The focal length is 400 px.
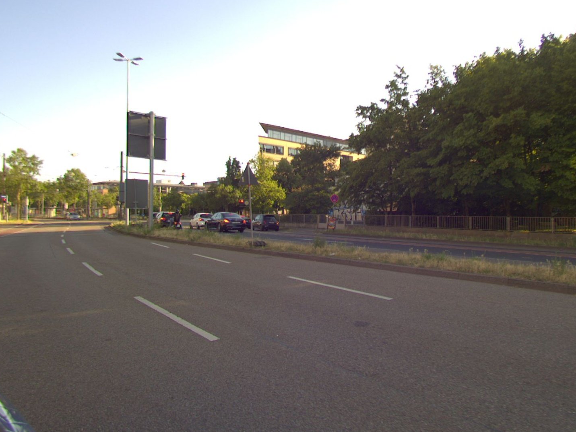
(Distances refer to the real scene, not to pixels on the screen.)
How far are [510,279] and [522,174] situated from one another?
50.2 ft

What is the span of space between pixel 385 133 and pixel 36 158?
5839cm

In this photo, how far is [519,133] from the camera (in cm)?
2209

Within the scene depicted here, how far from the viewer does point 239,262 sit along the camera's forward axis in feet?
37.7

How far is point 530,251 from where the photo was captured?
1564 centimetres

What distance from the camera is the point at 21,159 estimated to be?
218ft

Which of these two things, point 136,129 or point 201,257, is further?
point 136,129

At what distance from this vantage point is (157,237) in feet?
68.2

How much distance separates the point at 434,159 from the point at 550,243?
8.05 meters

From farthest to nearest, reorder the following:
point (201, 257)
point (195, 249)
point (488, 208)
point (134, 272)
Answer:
point (488, 208), point (195, 249), point (201, 257), point (134, 272)

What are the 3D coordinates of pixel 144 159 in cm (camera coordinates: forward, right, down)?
(2572, -886, -343)

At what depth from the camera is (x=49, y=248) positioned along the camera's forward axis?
17730mm

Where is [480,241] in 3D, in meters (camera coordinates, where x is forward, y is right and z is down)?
(20.51, 10.18, 1.31)

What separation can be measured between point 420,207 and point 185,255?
25.0 meters

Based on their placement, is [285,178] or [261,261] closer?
[261,261]

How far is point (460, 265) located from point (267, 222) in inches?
1067

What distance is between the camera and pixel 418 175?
77.6ft

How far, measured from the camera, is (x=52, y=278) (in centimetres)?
949

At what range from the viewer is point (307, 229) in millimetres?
39219

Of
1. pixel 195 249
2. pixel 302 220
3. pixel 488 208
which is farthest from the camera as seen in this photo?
pixel 302 220

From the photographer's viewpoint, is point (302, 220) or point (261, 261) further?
point (302, 220)

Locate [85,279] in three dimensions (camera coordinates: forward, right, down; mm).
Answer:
(9100, -4353, 1335)

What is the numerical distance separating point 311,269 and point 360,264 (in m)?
1.27
